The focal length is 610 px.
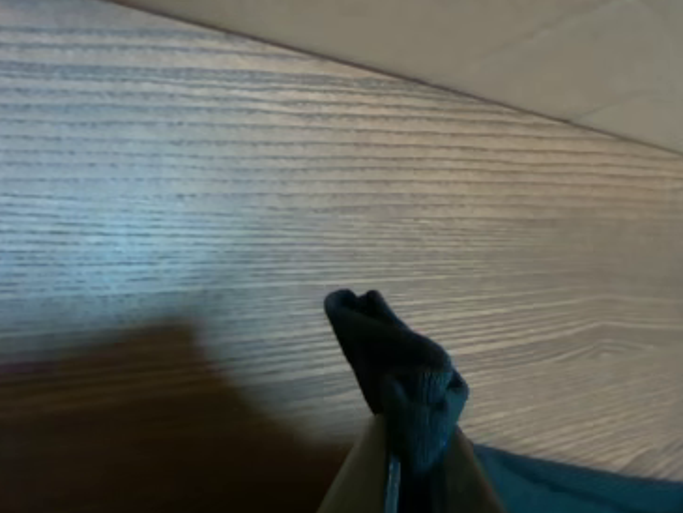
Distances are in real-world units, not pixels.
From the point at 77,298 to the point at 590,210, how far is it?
1.185 feet

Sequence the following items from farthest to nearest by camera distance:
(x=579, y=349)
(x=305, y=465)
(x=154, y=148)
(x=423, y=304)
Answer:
1. (x=579, y=349)
2. (x=423, y=304)
3. (x=305, y=465)
4. (x=154, y=148)

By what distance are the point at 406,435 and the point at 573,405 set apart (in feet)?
1.234

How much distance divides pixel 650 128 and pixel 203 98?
0.369m

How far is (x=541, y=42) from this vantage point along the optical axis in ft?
1.018

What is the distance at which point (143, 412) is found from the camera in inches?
10.16

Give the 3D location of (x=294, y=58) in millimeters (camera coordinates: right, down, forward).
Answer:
(-23, -101, 312)

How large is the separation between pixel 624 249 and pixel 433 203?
212mm

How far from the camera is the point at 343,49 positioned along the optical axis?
0.316m

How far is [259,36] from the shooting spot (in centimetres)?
29.9

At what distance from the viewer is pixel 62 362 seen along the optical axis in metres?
0.243

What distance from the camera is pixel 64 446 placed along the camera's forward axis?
0.242 m

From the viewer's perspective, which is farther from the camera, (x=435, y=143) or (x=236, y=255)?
(x=435, y=143)

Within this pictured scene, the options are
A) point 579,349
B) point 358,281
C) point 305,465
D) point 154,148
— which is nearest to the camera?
point 154,148

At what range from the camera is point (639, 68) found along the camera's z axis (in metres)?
0.348

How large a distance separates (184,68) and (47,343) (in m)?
0.128

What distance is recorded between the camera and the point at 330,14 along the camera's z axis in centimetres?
27.8

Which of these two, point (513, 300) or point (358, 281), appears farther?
point (513, 300)

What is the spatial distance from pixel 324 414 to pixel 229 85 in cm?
16.5

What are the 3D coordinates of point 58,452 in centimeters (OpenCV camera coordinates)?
(-10.3, 7.2, 24.0)

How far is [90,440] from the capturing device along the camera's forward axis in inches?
9.70

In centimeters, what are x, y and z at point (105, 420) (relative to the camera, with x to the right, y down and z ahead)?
(-9.0, 6.3, 25.0)

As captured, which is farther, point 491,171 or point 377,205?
point 491,171
